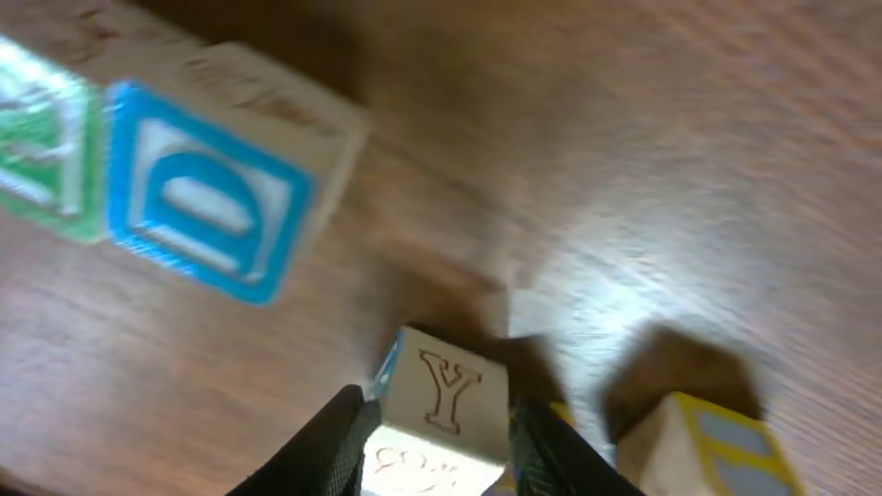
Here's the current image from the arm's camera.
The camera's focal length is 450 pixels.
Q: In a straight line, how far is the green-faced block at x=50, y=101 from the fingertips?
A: 3.3 inches
